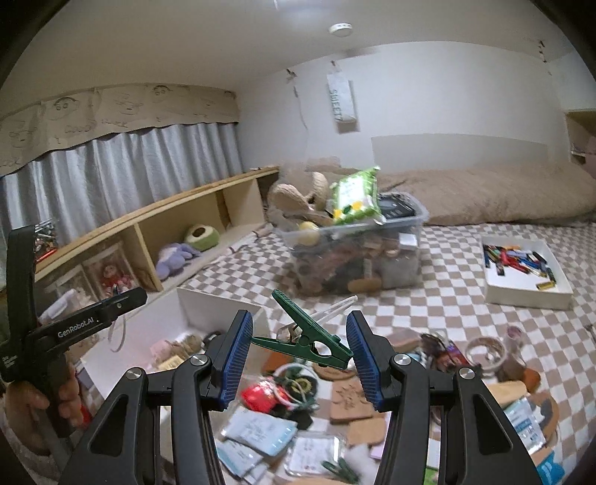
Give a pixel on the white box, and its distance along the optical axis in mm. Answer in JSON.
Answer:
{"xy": [220, 299], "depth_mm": 443}

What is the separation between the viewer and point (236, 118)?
4.381 feet

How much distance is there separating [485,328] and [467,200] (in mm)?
654

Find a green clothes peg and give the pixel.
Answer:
[309,336]

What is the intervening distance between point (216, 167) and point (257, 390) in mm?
1281

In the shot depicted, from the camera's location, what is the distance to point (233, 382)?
7.6 cm

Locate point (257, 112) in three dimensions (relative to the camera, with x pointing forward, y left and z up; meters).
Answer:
(1.294, 0.281, 0.960)

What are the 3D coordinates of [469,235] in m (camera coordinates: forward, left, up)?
(0.712, -0.654, 0.081)

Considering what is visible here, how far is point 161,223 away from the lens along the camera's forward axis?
2.990 feet

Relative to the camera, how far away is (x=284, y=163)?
51.16 inches

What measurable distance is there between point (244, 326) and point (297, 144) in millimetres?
1403

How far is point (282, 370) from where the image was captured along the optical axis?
0.360 metres

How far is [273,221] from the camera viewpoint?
1.186 metres

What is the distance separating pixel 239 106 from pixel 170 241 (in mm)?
1056

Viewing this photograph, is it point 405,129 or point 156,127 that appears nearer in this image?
point 156,127

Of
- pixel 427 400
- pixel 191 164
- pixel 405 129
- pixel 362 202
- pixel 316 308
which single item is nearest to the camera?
pixel 427 400

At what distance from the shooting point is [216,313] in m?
0.465

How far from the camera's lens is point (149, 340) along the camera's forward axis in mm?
419

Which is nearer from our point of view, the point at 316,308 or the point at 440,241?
the point at 316,308
